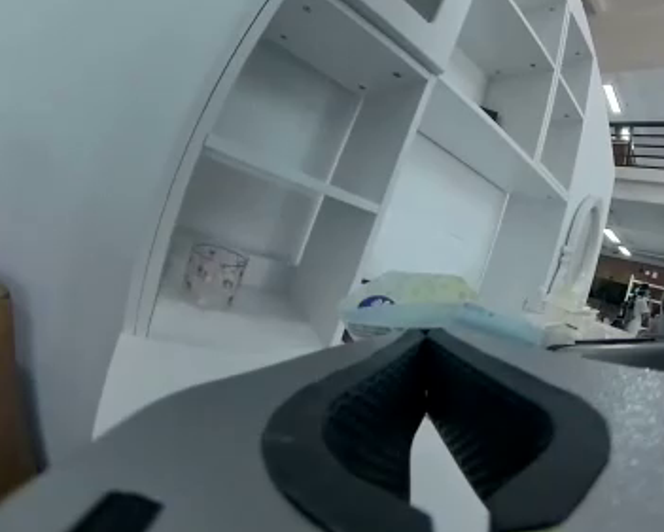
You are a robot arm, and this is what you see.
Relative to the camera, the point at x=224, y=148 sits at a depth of 32.1 centimetres.
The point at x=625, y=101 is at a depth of 231.9 centimetres.
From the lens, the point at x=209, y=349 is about 39.3 centimetres away.
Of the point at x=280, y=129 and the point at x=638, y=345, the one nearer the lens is the point at x=638, y=345.
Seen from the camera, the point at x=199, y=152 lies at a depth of 31.3 centimetres.
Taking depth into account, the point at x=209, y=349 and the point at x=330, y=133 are 47.4 centimetres apart.
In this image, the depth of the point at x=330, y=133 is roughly 59.8 centimetres.
